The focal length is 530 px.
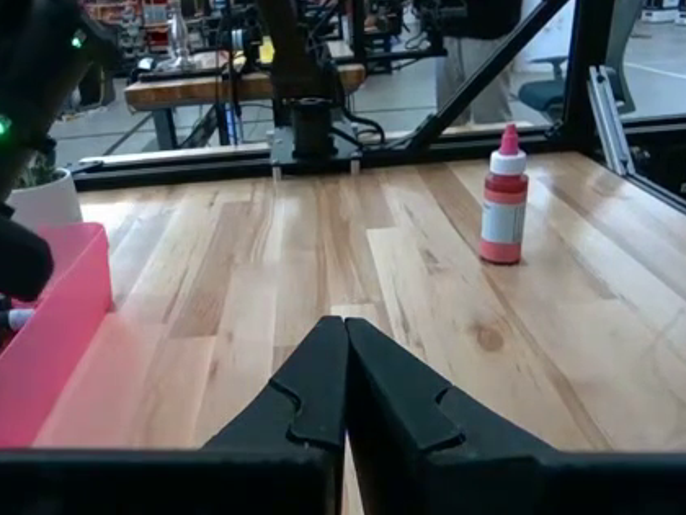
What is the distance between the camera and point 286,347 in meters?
0.38

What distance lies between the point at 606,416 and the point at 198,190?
54.7cm

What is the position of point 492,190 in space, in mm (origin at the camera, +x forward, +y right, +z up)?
(454, 125, 56)

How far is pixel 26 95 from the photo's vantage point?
0.24 meters

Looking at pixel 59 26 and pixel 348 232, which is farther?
pixel 348 232

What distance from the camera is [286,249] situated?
52.5 centimetres

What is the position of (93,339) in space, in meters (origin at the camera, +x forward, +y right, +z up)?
(0.398, -0.194, -0.064)

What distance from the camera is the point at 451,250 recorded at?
50.3 cm

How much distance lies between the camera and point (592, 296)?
1.387 feet

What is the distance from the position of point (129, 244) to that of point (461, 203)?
0.37 meters

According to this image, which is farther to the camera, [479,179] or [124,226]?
[479,179]

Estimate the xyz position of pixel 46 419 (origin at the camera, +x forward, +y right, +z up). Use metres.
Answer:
(0.321, -0.188, -0.103)

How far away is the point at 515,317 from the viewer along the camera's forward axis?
0.40m

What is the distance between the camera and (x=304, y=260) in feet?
1.64

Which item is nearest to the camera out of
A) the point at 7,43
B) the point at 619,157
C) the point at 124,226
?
the point at 7,43

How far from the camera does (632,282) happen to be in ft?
1.44

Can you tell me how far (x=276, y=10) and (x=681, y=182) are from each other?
628 mm

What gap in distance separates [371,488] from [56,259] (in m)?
0.43

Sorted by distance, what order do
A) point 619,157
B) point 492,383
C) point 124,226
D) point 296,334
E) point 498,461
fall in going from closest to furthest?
point 498,461
point 492,383
point 296,334
point 124,226
point 619,157

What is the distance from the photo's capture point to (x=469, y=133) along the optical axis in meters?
0.78

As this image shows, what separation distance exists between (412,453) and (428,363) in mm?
305

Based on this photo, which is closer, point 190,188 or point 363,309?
point 363,309
